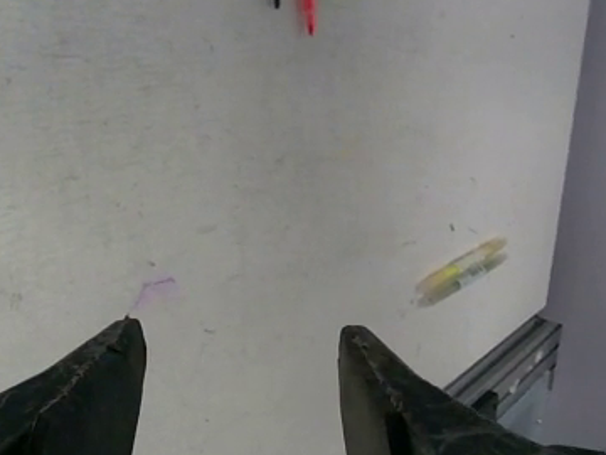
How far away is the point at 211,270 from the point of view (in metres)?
0.33

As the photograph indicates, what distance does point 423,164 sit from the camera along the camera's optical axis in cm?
48.2

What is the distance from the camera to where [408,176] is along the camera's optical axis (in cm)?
46.7

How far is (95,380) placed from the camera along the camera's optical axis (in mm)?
107

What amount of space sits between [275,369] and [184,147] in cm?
15.3

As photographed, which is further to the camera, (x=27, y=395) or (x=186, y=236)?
(x=186, y=236)

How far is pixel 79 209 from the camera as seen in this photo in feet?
0.85

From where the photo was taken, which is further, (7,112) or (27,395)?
(7,112)

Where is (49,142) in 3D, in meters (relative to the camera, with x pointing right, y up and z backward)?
(-0.095, 0.032, -0.243)

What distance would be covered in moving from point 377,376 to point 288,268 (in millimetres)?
271

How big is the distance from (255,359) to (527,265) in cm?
43.1

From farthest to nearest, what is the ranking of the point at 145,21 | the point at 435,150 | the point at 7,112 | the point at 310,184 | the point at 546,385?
the point at 546,385, the point at 435,150, the point at 310,184, the point at 145,21, the point at 7,112

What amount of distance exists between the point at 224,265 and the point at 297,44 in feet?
0.39

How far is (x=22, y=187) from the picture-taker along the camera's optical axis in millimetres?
237

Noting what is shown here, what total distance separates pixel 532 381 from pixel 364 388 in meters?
0.77

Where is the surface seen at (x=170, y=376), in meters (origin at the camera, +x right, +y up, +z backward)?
(-0.065, -0.073, -0.317)

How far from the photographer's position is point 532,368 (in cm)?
80.2

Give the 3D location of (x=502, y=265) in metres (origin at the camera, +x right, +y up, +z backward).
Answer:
(0.193, -0.037, -0.652)

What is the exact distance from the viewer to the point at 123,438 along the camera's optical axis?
0.13 metres

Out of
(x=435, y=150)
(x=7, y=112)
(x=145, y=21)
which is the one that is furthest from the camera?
(x=435, y=150)

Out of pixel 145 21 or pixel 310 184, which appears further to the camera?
pixel 310 184

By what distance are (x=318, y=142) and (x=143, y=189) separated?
12.6cm

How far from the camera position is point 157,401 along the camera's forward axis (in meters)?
0.31
